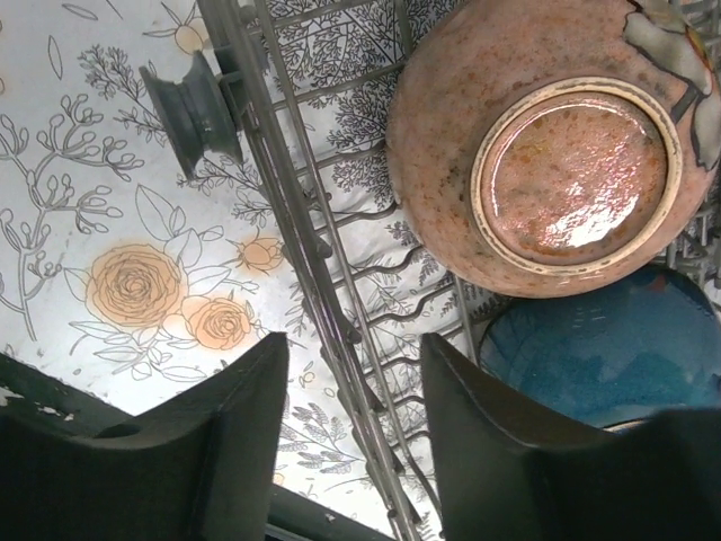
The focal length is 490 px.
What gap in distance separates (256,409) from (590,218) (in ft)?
0.422

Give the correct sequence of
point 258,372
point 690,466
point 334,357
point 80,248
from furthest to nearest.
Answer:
1. point 334,357
2. point 80,248
3. point 258,372
4. point 690,466

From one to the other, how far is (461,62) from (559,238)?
0.069 meters

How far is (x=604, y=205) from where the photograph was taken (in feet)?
0.531

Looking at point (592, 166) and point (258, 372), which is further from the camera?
point (592, 166)

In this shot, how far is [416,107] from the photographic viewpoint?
0.579 ft

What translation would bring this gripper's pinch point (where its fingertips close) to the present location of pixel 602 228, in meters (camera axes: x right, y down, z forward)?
(0.084, -0.035, 0.016)

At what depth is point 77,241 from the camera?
0.197 metres

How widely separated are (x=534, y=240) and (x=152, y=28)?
0.161 m

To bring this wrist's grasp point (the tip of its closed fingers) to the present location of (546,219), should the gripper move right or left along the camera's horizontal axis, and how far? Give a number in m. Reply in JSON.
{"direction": "right", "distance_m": 0.065}

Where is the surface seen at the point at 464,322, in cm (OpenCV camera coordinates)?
(6.0, 3.0, 27.7)

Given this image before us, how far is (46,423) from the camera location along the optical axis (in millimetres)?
219

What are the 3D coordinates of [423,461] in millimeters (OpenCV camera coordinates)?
(40, 123, 309)

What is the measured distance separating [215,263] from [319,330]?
2.50 inches

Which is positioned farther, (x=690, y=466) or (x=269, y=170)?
(x=269, y=170)

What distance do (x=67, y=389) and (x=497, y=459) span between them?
218mm

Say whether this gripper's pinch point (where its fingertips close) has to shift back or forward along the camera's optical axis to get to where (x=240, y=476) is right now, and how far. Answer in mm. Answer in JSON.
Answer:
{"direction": "back", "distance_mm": 70}

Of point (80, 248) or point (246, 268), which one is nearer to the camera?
point (80, 248)

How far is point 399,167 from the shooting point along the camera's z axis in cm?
19.0

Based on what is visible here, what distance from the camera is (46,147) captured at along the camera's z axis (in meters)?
0.183

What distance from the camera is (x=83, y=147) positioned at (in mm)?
187

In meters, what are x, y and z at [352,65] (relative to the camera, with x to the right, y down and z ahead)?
(-0.004, -0.089, 0.212)

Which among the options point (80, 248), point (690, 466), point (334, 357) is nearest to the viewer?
point (690, 466)

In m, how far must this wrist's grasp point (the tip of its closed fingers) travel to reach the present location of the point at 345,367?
0.115

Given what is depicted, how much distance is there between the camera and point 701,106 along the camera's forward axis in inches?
6.04

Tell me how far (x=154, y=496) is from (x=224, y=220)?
6.85 inches

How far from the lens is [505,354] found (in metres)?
0.249
